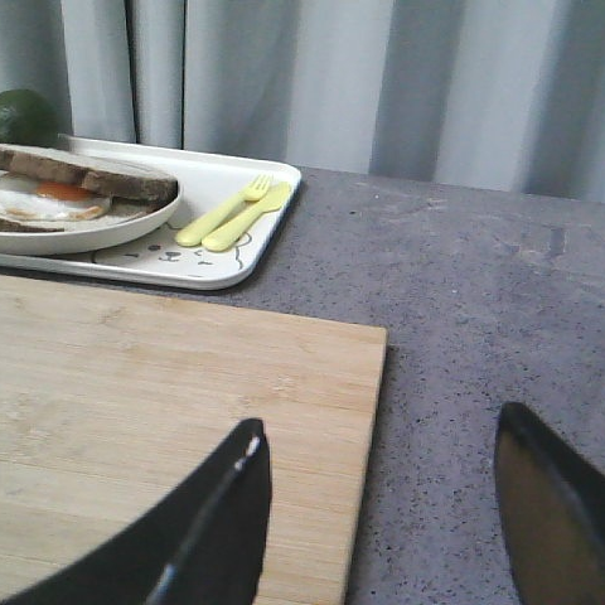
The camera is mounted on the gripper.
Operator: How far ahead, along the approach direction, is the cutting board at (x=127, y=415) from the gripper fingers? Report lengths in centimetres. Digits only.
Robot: 18.0
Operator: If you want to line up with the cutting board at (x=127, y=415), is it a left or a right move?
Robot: left
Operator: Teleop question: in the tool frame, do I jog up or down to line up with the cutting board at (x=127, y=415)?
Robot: down
